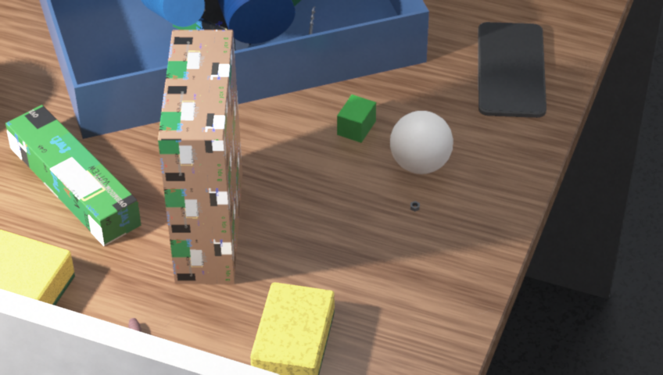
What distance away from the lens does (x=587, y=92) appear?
1.77 m

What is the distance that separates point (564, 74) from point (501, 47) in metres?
0.08

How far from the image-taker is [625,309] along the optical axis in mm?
2654

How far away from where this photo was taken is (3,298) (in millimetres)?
1234

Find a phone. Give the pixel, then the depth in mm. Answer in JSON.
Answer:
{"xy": [511, 69], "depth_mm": 1787}

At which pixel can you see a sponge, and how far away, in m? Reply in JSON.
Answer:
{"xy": [294, 330], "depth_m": 1.495}

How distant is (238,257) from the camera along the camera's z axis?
160.3cm

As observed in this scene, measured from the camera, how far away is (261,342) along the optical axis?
1485 mm

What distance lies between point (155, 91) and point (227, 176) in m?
0.26

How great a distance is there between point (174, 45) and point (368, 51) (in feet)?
1.02

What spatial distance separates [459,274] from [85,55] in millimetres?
528

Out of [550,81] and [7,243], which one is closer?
[7,243]

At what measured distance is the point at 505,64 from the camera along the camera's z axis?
5.884 ft

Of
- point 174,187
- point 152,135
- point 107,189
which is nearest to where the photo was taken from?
point 174,187

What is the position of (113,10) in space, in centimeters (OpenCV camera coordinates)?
(-25.8, -21.0, 187.3)

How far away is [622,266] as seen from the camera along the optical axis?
8.926 feet

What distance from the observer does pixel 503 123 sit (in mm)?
1738

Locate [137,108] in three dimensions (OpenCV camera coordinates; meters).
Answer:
(-0.211, -0.085, 1.720)

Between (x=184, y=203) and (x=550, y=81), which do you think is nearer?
(x=184, y=203)
